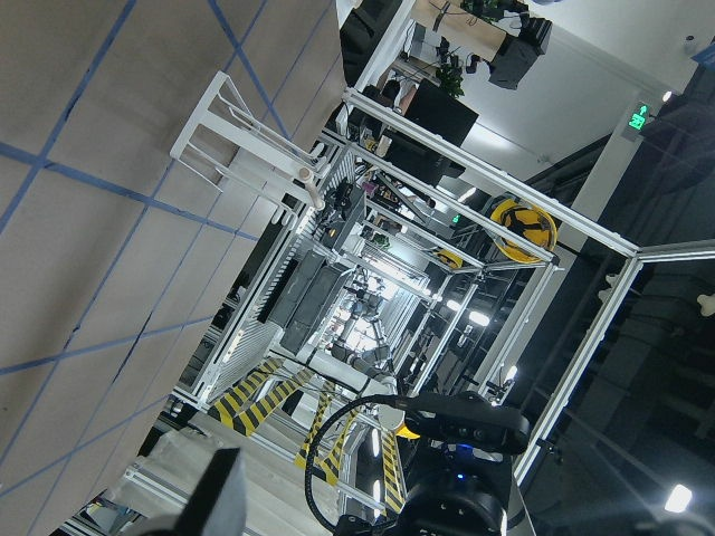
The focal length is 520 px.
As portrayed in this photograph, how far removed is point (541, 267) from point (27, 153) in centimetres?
191.4

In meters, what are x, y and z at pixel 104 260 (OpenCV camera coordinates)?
(-0.328, -0.012, 0.664)

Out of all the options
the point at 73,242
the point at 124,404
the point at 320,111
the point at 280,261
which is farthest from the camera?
the point at 280,261

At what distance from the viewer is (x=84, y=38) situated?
43.1 cm

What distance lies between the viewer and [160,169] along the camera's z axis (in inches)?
26.51

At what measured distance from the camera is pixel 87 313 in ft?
2.289

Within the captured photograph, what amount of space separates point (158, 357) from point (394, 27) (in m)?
1.491

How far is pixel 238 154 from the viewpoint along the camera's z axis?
90.2cm

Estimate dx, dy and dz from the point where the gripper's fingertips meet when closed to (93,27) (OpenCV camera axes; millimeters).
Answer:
(-236, -261, 272)

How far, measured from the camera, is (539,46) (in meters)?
1.902

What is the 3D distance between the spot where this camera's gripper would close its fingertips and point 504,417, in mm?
215

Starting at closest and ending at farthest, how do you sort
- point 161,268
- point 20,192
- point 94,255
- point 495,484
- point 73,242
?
1. point 495,484
2. point 20,192
3. point 73,242
4. point 94,255
5. point 161,268

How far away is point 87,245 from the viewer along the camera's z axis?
607 millimetres

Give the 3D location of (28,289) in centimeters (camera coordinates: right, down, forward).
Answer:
(-34.8, 2.1, 54.2)

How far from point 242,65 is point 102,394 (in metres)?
0.610

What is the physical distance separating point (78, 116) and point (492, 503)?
47.4cm

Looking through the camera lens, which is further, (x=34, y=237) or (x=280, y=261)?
(x=280, y=261)

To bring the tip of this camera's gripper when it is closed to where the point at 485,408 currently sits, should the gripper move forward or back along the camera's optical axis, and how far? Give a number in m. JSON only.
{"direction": "forward", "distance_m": 0.199}

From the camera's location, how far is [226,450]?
14.1 centimetres

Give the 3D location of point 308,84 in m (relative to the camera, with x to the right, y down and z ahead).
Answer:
(-0.107, -0.386, 1.075)

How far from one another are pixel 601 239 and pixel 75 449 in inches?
50.97

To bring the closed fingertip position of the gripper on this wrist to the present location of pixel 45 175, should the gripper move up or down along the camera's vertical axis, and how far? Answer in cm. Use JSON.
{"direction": "up", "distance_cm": 14.4}

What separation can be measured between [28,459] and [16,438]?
0.096 meters

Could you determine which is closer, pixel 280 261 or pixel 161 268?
pixel 161 268

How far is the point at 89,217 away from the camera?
581mm

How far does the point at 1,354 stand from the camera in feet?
1.832

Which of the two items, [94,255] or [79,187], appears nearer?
[79,187]
